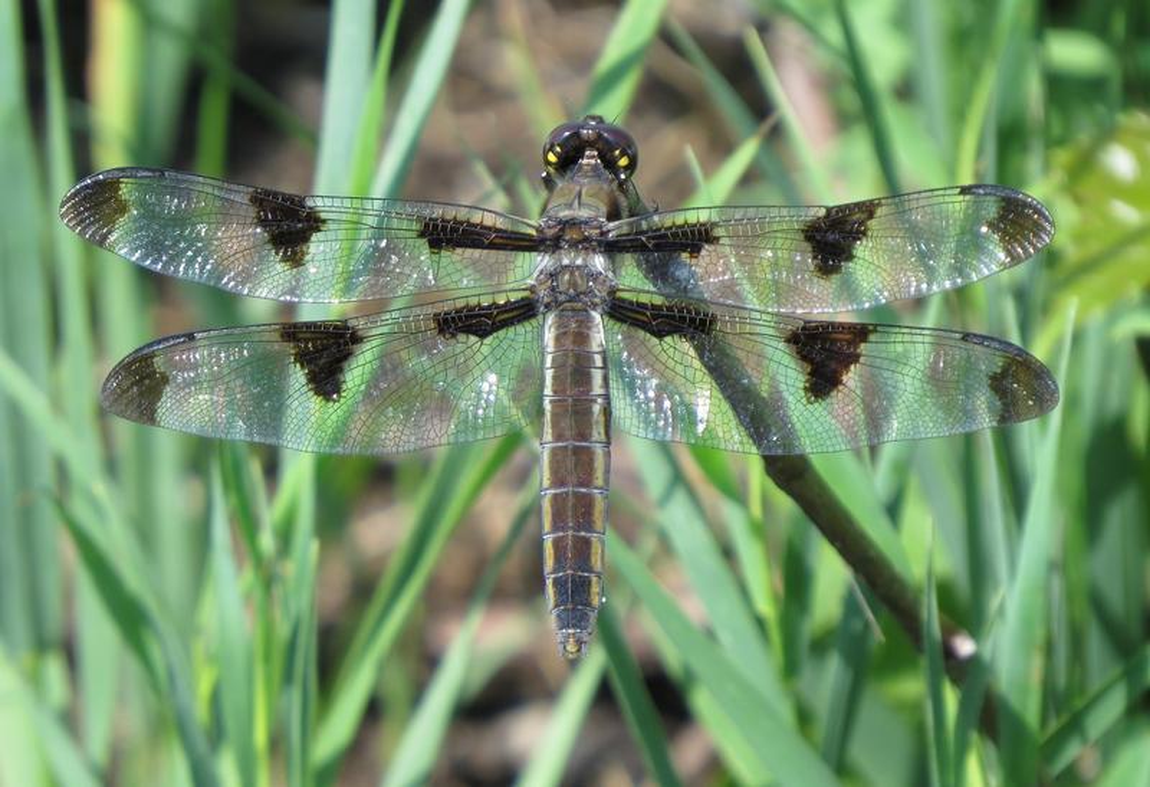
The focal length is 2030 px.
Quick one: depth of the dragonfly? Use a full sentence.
The dragonfly has a depth from the camera of 6.5 inches.
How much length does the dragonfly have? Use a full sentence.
The actual length of the dragonfly is close to 3.1 inches.
